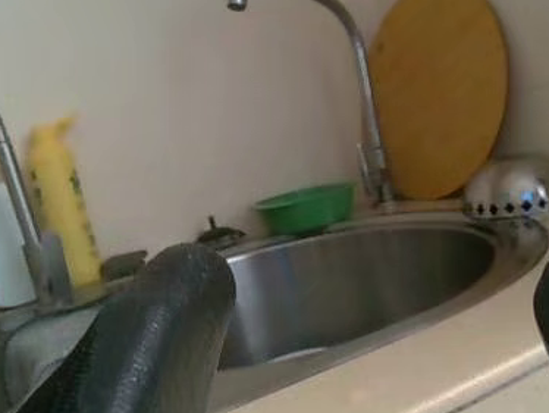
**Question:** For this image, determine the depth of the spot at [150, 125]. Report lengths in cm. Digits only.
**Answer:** 83.3

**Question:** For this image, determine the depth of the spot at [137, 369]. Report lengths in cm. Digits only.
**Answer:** 6.7

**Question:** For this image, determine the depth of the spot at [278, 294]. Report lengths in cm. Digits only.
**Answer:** 76.1

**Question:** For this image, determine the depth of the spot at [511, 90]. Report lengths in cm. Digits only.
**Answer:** 70.2

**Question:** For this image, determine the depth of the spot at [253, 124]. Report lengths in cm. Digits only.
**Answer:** 88.0

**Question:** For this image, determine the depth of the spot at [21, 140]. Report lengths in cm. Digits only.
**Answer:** 77.2

